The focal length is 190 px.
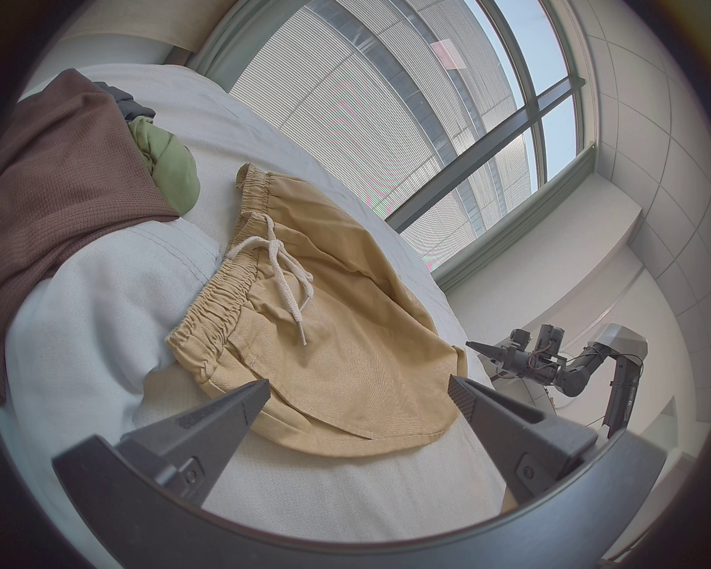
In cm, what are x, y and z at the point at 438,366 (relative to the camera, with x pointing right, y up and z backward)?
(14.9, -14.3, -30.7)

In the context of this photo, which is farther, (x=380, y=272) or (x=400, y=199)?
(x=400, y=199)

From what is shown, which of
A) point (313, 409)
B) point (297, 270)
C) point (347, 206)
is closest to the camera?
point (313, 409)

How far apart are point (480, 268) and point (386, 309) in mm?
1975

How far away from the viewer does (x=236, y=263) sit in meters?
0.14

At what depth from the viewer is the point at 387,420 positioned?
0.18 m

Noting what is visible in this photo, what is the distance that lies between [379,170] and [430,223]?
2.069 feet

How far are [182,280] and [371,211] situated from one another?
107.0 centimetres

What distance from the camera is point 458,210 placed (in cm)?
141.8

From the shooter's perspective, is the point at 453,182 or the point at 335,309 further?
the point at 453,182

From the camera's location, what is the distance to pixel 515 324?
145.9 cm

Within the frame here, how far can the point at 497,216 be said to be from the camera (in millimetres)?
1527

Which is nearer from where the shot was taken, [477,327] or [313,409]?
[313,409]

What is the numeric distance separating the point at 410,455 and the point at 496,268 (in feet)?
6.84

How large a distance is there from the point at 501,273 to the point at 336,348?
2.09 m

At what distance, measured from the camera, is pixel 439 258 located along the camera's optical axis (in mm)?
1769

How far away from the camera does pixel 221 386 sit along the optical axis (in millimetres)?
80

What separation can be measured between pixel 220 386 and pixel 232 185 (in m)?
0.26

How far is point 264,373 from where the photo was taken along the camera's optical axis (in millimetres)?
112

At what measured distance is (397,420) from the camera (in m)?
0.19

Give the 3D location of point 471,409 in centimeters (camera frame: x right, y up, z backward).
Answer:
(5.1, -5.4, -6.7)

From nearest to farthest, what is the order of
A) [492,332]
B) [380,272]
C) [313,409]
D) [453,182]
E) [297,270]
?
1. [313,409]
2. [297,270]
3. [380,272]
4. [453,182]
5. [492,332]

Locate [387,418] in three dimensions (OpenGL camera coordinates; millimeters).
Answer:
(36, -147, -184)
